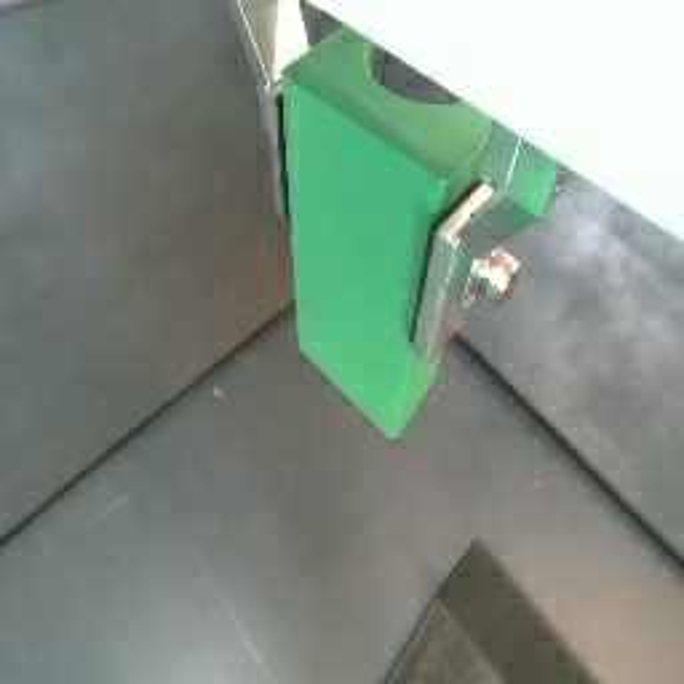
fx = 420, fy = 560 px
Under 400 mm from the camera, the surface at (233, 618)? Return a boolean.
true
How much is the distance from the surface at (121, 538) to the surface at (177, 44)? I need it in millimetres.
263 mm
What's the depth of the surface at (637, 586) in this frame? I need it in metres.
0.298 m
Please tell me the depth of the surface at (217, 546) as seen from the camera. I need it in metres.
0.280 m
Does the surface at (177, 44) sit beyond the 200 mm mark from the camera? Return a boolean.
true
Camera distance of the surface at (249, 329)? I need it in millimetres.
350 mm
